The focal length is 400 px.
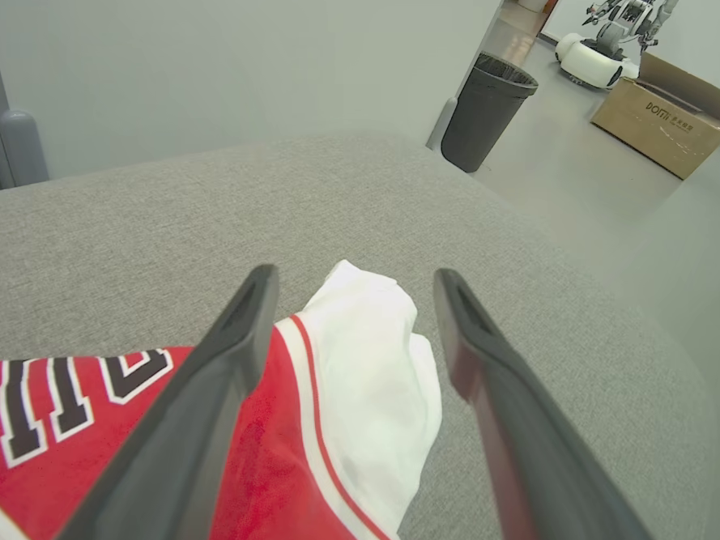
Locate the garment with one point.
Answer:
(360,368)

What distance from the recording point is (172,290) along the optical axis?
0.239 m

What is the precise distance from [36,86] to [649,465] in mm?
788

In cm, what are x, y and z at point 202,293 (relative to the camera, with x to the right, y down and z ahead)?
(-9.8, 1.5, 24.4)

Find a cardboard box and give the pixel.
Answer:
(667, 113)

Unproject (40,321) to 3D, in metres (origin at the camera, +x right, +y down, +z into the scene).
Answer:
(-0.169, 0.028, 0.199)

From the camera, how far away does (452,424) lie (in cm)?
24.4

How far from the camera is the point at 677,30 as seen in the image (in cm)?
289.6

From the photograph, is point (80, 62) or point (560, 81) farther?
point (560, 81)

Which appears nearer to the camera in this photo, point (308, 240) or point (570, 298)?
point (308, 240)

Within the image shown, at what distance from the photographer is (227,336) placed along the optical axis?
0.079 m

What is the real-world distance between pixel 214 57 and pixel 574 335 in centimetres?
65.2

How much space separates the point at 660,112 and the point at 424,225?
7.514 feet

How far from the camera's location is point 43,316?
20.2cm

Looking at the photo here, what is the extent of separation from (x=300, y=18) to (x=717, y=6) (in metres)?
3.643

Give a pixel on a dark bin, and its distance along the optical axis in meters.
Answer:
[485, 111], 1.167 meters

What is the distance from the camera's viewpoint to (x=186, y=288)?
0.243m

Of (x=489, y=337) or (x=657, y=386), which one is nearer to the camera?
(x=489, y=337)

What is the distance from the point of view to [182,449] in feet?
0.197

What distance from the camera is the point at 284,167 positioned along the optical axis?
38.3cm
